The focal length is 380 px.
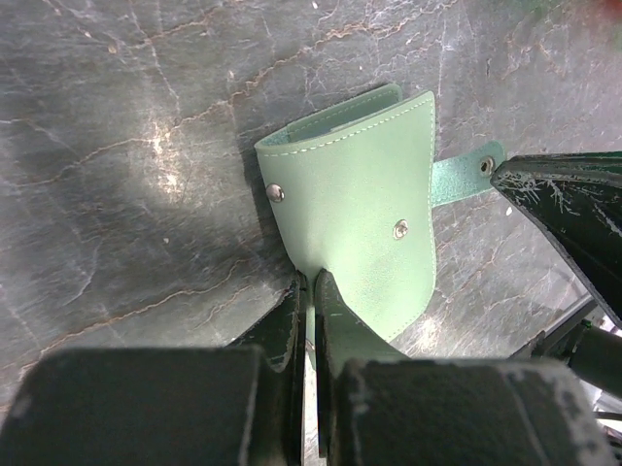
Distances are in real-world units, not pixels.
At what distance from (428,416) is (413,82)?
16.3 cm

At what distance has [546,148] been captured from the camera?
27.1 cm

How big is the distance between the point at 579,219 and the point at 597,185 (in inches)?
0.64

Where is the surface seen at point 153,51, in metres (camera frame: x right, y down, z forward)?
(-0.044, -0.049, 0.102)

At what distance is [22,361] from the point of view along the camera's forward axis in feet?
0.340

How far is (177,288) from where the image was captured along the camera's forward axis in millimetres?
126

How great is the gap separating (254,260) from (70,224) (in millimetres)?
60

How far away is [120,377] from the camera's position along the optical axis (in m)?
0.032

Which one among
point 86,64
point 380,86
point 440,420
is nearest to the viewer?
point 440,420

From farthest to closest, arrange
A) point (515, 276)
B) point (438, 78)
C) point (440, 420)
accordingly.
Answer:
point (515, 276)
point (438, 78)
point (440, 420)

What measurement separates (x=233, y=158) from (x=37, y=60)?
0.055 m

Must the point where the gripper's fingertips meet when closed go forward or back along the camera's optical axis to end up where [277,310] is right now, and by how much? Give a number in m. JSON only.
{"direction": "back", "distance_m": 0.044}

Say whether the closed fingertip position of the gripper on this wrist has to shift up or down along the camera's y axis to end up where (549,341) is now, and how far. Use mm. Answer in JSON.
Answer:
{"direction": "down", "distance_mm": 93}

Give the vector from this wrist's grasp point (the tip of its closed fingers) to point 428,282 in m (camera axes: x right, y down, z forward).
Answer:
(0.057, 0.004, 0.040)

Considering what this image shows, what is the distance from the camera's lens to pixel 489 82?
203 millimetres

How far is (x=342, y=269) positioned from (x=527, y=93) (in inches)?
6.89

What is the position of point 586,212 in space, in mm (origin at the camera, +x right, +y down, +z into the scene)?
(99, -8, 139)

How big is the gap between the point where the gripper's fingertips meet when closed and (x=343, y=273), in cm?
1.4

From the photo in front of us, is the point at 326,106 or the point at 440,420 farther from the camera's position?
the point at 326,106

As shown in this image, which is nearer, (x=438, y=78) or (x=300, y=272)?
(x=300, y=272)

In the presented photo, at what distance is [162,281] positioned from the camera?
0.401ft

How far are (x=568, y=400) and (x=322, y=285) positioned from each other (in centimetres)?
10.0

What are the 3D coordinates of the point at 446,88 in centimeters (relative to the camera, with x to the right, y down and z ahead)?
(6.3, -7.0, 18.3)

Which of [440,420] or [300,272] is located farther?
[300,272]

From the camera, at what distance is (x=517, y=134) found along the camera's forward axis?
0.238m

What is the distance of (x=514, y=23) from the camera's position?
0.666 ft

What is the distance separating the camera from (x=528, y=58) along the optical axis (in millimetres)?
221
